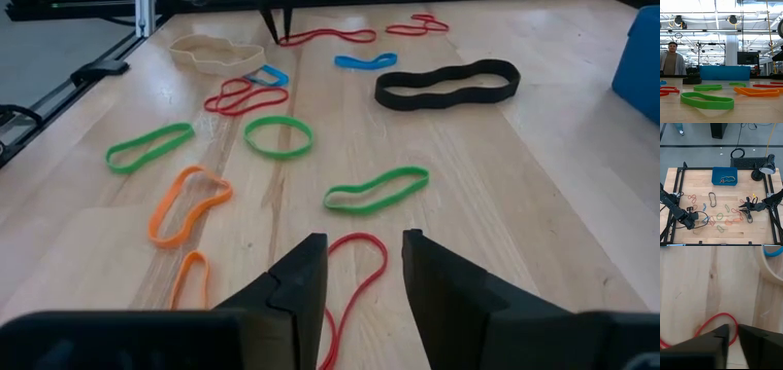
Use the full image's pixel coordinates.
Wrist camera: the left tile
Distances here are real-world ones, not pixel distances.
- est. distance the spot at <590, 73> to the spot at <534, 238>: 10.3 in
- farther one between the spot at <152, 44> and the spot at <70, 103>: the spot at <152, 44>
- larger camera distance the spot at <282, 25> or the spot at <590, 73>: the spot at <282, 25>
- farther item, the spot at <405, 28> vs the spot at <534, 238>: the spot at <405, 28>
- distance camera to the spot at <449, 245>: 7.8 in
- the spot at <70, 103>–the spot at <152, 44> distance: 6.4 in
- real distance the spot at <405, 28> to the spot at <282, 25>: 7.1 in
